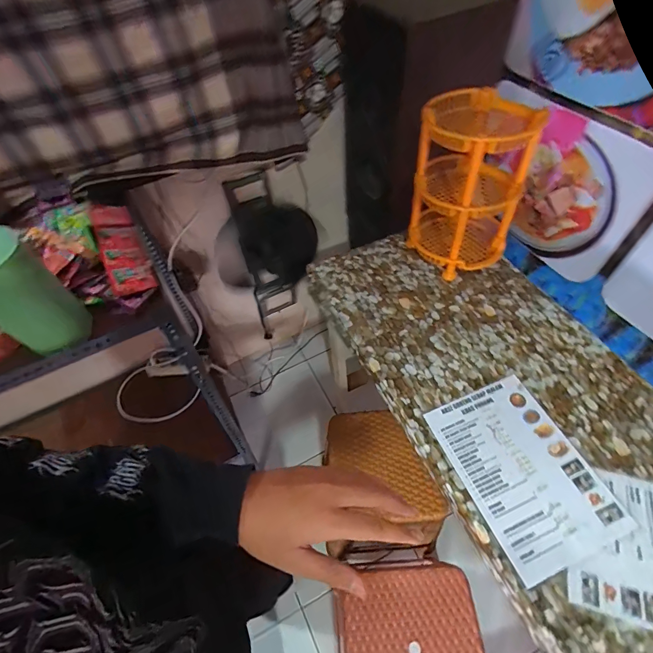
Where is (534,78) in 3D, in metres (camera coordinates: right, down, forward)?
(0.557, -0.664, 1.003)

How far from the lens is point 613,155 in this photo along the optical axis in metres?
0.95

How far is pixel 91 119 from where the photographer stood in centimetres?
75.5

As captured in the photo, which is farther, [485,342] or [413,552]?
[413,552]

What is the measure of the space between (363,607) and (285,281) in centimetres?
104.9

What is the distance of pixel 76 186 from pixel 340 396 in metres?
1.21

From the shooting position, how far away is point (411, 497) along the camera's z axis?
930mm

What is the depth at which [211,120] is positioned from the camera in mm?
861

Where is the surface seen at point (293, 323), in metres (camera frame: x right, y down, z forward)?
(-0.161, -0.015, 1.811)

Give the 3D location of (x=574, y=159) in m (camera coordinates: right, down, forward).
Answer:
(0.694, -0.467, 1.049)

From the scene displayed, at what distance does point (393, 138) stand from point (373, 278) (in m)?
0.48

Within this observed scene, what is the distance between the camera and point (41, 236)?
2.498 ft

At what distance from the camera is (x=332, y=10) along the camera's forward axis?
0.94m

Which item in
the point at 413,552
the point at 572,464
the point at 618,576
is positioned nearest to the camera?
the point at 618,576

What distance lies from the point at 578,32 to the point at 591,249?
0.55 m

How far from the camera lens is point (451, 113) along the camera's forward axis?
0.81 m

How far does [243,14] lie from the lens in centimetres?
75.7

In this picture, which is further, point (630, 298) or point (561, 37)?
point (630, 298)

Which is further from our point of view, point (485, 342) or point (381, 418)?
point (381, 418)

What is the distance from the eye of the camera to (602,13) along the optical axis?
33.30 inches

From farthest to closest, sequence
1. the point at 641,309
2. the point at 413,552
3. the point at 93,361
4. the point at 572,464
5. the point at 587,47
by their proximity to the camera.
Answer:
1. the point at 93,361
2. the point at 413,552
3. the point at 641,309
4. the point at 587,47
5. the point at 572,464

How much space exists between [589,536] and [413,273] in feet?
2.03

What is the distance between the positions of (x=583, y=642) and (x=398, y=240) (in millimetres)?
845
